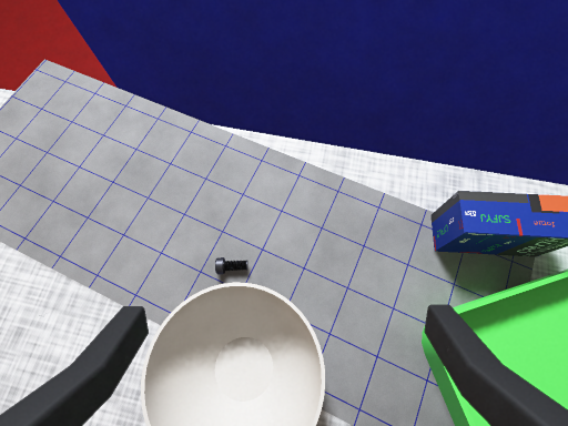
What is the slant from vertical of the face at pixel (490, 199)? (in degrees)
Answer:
89
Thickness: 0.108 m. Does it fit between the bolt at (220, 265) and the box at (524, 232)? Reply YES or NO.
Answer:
YES
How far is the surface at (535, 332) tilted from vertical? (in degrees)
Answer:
90
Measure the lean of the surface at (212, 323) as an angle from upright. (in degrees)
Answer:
41
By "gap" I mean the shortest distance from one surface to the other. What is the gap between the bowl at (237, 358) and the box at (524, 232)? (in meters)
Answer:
0.143
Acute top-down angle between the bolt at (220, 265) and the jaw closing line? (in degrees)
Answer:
2
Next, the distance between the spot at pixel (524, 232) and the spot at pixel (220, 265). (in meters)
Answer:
0.255
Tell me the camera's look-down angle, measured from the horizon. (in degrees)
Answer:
69
